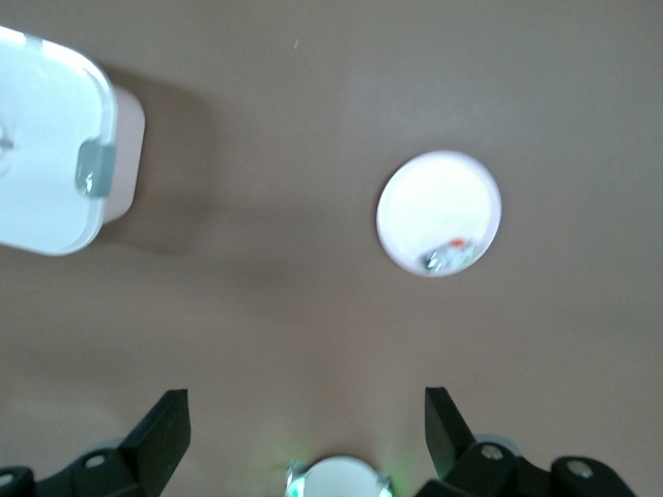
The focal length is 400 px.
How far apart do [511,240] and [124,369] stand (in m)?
0.682

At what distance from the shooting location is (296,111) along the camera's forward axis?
0.588 m

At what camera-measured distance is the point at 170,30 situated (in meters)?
0.565

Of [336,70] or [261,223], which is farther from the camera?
[261,223]

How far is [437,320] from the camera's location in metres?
0.661

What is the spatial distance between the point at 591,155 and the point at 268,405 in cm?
65.8

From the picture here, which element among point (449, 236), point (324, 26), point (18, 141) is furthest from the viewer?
point (449, 236)

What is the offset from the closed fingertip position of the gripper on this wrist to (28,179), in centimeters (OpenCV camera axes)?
(-34.7, -14.3, 30.2)

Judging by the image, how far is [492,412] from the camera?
700mm

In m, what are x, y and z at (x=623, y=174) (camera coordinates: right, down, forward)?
(0.438, -0.115, 0.601)

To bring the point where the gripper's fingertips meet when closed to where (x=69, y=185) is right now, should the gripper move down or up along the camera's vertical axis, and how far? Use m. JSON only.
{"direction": "up", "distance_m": 0.135}

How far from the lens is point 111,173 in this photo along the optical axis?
0.469 meters

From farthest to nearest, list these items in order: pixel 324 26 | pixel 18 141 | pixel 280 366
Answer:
pixel 280 366 → pixel 324 26 → pixel 18 141

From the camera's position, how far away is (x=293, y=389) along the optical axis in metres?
0.695

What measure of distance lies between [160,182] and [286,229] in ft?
0.678

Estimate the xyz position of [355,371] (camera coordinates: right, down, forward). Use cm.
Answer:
(3.8, 20.7, 68.4)

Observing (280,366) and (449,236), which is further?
(280,366)

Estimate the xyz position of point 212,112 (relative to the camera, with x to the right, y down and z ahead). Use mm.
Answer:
(-179, -204, 590)

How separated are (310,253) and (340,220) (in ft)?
0.234

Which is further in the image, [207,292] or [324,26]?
[207,292]

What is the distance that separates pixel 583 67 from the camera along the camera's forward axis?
1.863 feet

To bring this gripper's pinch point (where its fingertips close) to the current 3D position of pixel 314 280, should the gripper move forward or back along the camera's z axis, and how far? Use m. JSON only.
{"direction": "forward", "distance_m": 0.484}

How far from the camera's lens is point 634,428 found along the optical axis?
70.3 centimetres

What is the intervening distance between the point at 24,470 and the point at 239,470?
2.408 feet

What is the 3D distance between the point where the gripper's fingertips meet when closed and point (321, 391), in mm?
563

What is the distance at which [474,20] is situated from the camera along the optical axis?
556mm

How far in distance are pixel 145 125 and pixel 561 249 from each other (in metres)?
0.670
